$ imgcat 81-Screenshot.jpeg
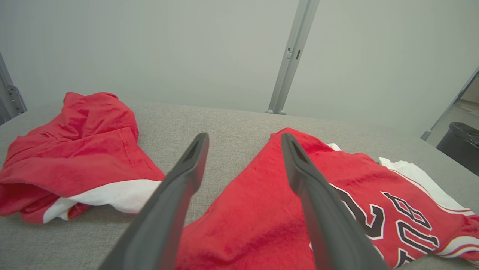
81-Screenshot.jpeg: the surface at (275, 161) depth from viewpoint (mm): 271
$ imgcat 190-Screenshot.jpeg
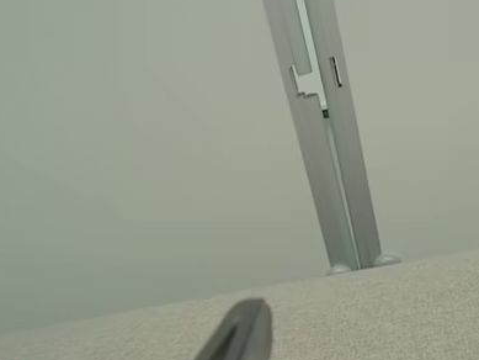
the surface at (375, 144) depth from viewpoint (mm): 757
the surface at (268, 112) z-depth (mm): 762
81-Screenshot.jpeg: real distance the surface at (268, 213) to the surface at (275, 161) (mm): 87
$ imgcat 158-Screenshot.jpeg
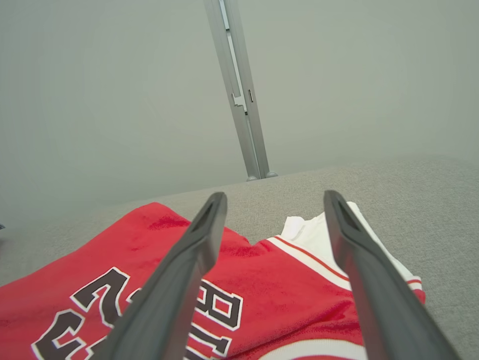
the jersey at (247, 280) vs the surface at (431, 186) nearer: jersey at (247, 280)
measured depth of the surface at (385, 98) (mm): 665
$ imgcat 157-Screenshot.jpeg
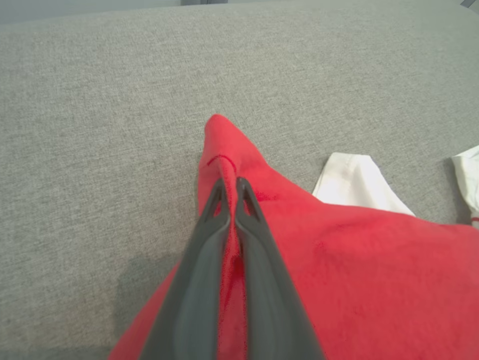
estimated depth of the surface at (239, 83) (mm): 185
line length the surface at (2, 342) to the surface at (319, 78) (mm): 259
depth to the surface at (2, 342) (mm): 98
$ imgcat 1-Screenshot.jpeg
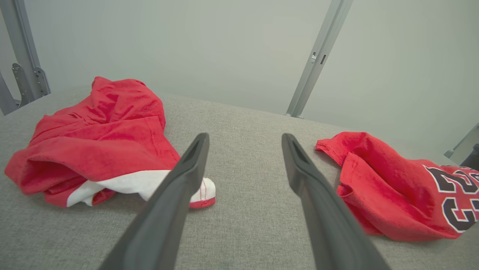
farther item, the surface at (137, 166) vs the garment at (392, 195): garment at (392, 195)
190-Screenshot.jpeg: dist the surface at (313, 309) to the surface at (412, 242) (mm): 388
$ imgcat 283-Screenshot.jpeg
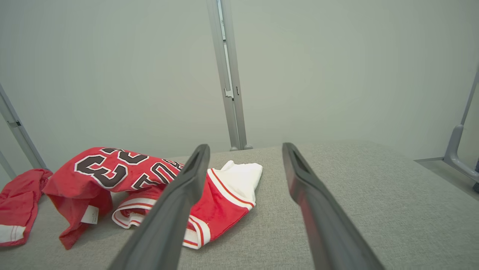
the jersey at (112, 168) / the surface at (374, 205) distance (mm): 413
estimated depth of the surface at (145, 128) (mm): 808
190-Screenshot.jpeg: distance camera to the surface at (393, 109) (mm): 740
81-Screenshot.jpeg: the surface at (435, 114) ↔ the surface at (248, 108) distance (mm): 1104
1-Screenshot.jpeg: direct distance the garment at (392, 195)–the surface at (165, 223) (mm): 317
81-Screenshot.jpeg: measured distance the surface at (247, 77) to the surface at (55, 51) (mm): 660
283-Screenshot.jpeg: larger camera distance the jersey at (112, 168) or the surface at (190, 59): surface at (190, 59)
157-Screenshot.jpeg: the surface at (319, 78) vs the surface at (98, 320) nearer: surface at (98, 320)
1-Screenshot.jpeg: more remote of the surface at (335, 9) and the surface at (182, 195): surface at (335, 9)
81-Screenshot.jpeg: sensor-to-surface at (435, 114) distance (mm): 997
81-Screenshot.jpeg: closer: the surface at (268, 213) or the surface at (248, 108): surface at (268, 213)
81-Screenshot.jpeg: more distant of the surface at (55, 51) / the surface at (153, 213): surface at (55, 51)
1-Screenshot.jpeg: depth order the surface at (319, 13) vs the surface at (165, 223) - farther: surface at (319, 13)
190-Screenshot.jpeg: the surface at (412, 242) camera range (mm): 785
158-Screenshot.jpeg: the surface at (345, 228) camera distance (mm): 82
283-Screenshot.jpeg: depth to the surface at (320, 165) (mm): 400
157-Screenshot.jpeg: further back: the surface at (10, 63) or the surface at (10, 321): surface at (10, 63)
